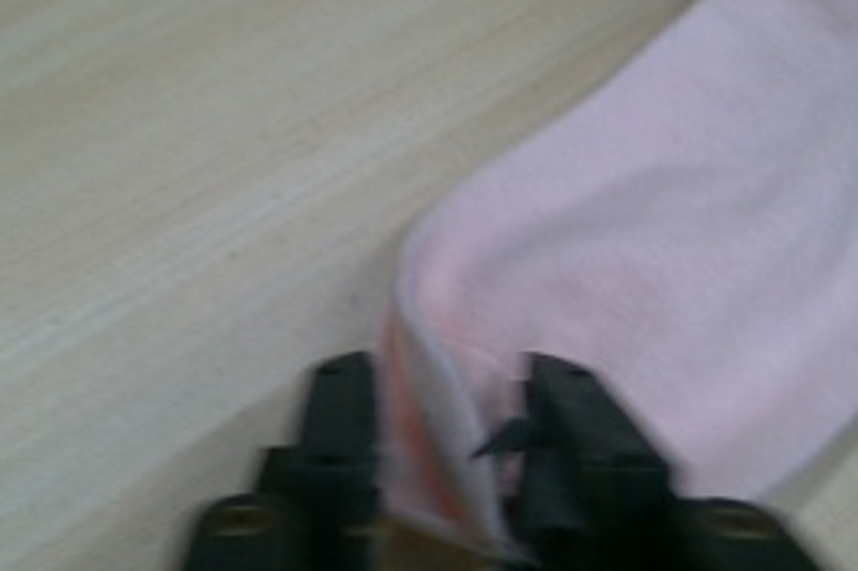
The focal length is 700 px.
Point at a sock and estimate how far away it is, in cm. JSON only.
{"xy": [753, 233], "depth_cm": 14.2}
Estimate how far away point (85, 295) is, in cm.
13.8
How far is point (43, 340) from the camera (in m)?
0.13
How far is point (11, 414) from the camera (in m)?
0.13
